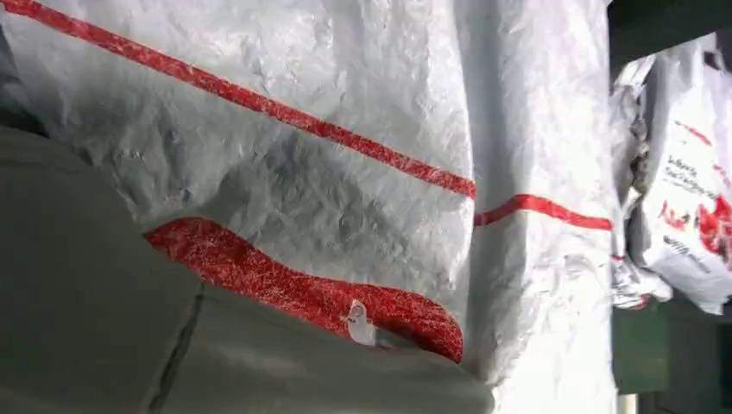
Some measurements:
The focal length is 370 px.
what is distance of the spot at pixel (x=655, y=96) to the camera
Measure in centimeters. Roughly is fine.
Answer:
25 centimeters
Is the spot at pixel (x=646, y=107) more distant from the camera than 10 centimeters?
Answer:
yes
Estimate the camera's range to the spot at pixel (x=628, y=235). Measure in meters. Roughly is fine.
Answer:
0.25 meters
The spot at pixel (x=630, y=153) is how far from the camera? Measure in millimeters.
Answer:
243 millimeters
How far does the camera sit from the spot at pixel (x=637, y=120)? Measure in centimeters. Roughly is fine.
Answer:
25 centimeters
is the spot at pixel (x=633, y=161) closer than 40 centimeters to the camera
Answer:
yes
